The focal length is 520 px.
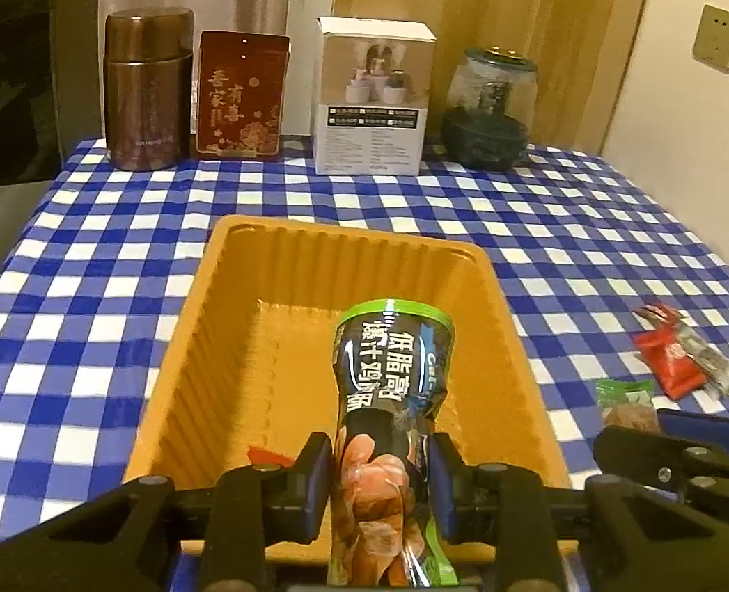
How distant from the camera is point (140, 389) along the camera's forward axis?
328 mm

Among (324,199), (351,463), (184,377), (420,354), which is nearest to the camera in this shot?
(351,463)

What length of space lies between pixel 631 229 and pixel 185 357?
0.593m

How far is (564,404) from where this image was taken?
14.42 inches

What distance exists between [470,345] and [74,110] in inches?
30.64

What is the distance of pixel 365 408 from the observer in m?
0.155

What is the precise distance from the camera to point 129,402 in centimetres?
31.8

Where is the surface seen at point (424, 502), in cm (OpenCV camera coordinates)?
(1.6, 5.7, 13.4)

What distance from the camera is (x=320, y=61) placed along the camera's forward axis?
556mm

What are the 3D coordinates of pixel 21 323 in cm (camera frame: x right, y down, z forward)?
(-28.0, 1.9, 35.7)

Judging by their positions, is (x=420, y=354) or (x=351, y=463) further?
(x=420, y=354)

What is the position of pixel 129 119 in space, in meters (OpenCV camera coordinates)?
(-0.283, -0.215, 0.556)

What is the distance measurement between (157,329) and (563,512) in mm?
351

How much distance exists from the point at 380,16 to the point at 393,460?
2.214 feet

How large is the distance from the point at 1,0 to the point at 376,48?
0.584m

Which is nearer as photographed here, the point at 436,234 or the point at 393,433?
the point at 393,433

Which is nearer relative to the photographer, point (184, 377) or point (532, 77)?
point (184, 377)

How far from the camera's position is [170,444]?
0.236m

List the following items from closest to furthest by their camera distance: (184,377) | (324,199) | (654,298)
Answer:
(184,377) < (654,298) < (324,199)

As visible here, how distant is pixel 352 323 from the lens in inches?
7.27

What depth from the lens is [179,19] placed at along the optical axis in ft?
1.731

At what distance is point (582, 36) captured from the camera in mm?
717

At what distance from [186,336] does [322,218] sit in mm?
290
